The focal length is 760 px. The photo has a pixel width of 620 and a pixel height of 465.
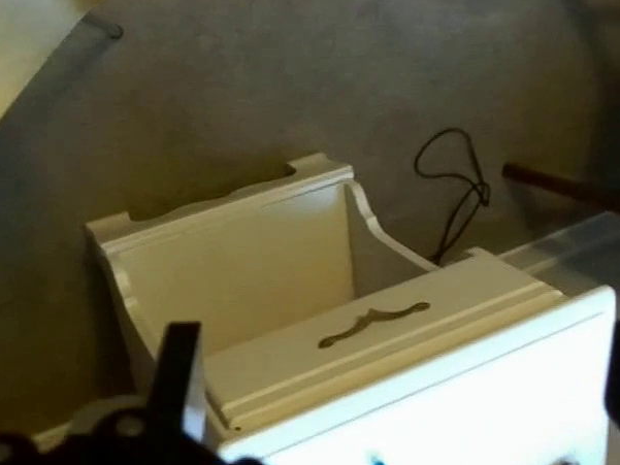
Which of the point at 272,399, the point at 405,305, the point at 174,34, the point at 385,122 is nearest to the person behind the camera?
the point at 272,399

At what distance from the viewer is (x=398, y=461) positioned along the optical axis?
0.77 meters

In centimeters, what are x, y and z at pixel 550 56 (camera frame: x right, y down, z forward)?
(47.6, -35.0, 154.5)

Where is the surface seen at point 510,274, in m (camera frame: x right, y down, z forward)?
(0.235, 0.051, 0.906)

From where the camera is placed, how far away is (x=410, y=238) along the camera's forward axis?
1.54 m

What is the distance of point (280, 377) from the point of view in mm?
783

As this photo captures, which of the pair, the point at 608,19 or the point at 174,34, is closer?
the point at 174,34

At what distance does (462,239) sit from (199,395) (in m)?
1.50

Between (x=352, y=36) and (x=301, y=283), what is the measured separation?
43.4 cm

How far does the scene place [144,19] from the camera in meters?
1.14

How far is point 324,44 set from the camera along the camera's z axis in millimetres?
1299

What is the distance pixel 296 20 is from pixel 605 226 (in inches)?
36.50

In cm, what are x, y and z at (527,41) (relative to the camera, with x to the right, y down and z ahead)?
(42.0, -37.0, 150.4)

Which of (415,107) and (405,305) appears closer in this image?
(405,305)

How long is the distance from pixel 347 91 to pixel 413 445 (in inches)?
29.31

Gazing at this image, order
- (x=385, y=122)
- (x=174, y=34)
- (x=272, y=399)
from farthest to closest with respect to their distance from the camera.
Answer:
(x=385, y=122) → (x=174, y=34) → (x=272, y=399)

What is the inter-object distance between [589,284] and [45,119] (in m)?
1.10

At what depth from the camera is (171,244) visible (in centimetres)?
116.6

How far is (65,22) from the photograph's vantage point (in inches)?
28.97

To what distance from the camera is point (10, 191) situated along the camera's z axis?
1129 mm

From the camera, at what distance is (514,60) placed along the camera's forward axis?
1505 millimetres

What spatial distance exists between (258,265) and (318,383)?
1.677ft

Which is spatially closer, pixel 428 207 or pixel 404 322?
pixel 404 322
